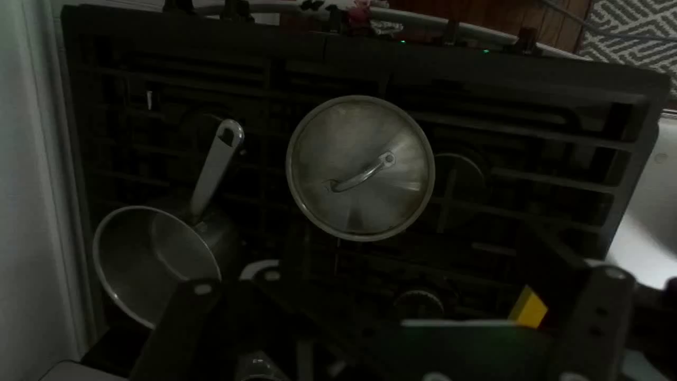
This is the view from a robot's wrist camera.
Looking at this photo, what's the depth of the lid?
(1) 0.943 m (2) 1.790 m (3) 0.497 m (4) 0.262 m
3
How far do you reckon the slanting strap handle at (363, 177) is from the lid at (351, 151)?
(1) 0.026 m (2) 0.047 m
2
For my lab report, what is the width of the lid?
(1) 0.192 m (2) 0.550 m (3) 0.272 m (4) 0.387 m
1
